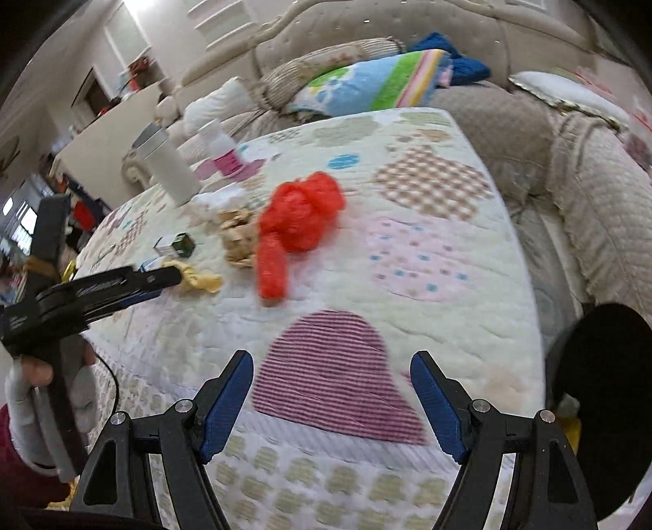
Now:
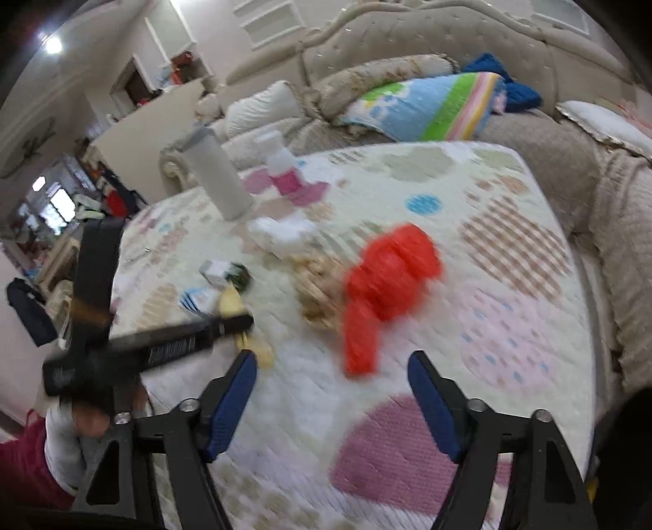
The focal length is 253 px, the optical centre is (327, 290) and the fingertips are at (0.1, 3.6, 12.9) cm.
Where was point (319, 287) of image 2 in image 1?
[238, 231]
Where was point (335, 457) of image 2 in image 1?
[255, 379]
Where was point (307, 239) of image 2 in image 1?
[237, 202]
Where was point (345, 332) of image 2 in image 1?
[258, 264]
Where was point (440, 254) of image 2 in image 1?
[352, 194]
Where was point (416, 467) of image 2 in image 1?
[331, 383]
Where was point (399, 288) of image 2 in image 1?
[303, 220]
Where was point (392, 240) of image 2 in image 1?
[295, 183]
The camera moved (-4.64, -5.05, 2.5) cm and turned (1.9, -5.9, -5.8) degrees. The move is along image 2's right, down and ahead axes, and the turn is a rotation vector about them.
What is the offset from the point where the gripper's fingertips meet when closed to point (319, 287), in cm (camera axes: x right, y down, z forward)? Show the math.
In image 1: (238, 231)
Lens distortion: too large to triangulate
Depth: about 20.1 cm
Right of the camera = (x - centre x) * depth / focal length = (319 - 327) * 20.1 / 253 = -0.6 cm
Down from the camera = (y - centre y) * depth / focal length = (287 - 290) * 20.1 / 253 = -0.2 cm
From the fingertips = (right, down, depth) - fingertips = (-0.6, -0.2, 20.1) - (0.1, 3.6, 12.9) = (-0.7, -3.8, 7.2) cm
Between the fingers? no
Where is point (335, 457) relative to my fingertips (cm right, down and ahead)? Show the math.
In image 1: (255, 379)
Lens distortion: too large to triangulate
Depth: about 14.8 cm
Right of the camera: about 0.5 cm
Down from the camera: about 11.7 cm
From the fingertips = (right, down, depth) - fingertips = (0.5, 11.7, 14.8) - (0.1, 3.6, 12.9) = (0.4, 8.1, 1.9) cm
Between the fingers? no
